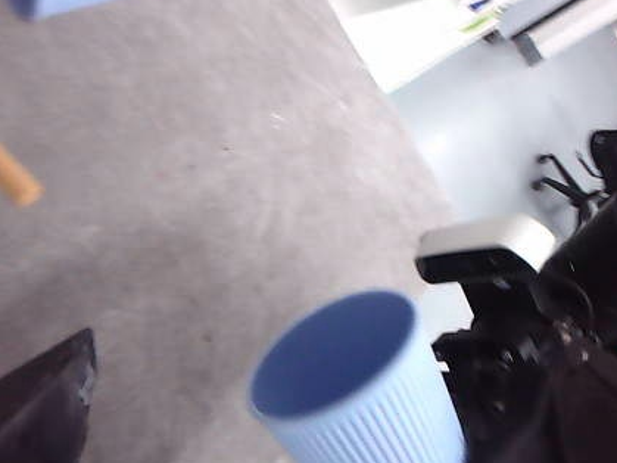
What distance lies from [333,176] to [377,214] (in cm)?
7.7

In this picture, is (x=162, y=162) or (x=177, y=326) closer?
(x=177, y=326)

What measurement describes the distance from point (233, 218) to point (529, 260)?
31.5 cm

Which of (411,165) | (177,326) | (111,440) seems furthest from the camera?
(411,165)

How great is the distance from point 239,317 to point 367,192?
0.940 ft

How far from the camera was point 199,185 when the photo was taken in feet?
1.851

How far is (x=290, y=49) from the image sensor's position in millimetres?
774

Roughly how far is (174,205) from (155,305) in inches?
3.54

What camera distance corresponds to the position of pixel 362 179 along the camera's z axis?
0.774 m

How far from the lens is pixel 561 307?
0.995 ft

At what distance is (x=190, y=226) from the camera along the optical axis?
21.14 inches

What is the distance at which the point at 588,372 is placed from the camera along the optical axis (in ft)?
0.355

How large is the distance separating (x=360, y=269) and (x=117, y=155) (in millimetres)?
286

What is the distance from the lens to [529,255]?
0.316 meters

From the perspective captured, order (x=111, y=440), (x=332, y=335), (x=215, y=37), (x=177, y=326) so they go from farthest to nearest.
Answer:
1. (x=215, y=37)
2. (x=177, y=326)
3. (x=111, y=440)
4. (x=332, y=335)

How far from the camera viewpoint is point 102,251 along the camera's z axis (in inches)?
18.35

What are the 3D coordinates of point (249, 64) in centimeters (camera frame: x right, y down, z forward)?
(-6.2, -17.6, 69.5)

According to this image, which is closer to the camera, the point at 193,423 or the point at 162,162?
the point at 193,423

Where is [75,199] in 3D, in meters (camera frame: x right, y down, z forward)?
(-0.161, -0.022, 0.467)

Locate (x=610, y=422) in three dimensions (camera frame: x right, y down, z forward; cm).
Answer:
(4.5, 2.9, 10.2)

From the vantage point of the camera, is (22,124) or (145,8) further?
(145,8)

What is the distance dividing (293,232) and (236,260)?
90 mm

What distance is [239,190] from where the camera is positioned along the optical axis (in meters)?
0.600
